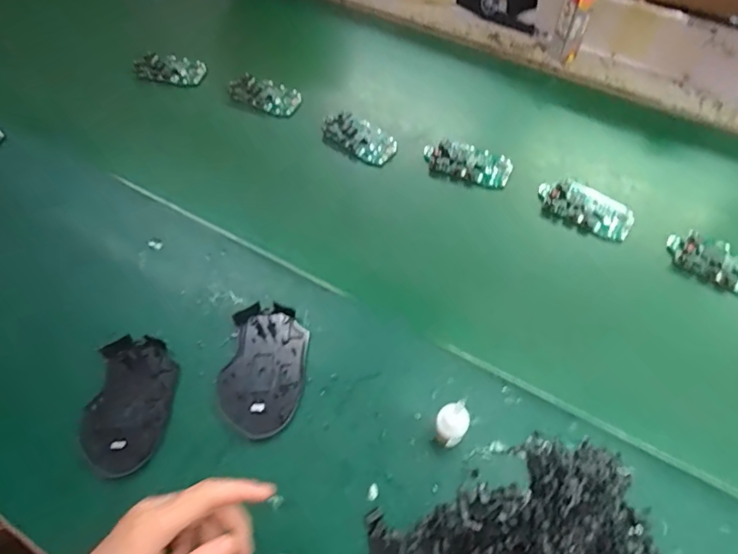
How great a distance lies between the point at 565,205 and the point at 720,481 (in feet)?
0.93

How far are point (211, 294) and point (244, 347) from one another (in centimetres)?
7.2

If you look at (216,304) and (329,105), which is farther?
(329,105)

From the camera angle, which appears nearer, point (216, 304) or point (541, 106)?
point (216, 304)

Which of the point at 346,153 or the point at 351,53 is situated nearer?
the point at 346,153

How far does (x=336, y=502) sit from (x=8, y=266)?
1.404ft

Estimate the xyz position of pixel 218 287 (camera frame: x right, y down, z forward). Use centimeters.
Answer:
(-14.8, 1.0, 49.0)

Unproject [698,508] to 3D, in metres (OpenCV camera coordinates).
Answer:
(0.256, 0.180, 0.370)

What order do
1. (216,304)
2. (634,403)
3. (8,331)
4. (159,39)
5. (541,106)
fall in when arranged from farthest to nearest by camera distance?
(159,39) → (541,106) → (8,331) → (216,304) → (634,403)

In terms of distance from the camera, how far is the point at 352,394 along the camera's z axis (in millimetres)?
436

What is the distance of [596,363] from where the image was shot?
1.462 feet

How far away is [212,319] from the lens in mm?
475

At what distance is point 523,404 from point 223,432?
258mm

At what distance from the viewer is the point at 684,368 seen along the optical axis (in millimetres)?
434

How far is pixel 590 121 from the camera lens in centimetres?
62.3

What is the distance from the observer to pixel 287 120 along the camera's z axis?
606 mm

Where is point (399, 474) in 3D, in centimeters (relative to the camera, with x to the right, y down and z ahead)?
(2.5, 16.0, 39.7)

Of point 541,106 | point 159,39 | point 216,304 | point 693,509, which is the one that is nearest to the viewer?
point 693,509

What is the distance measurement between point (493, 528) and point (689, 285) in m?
0.31

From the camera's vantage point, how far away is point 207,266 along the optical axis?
504 millimetres

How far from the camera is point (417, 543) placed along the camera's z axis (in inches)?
14.37

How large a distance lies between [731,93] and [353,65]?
0.47 m

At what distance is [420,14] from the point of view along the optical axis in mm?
687
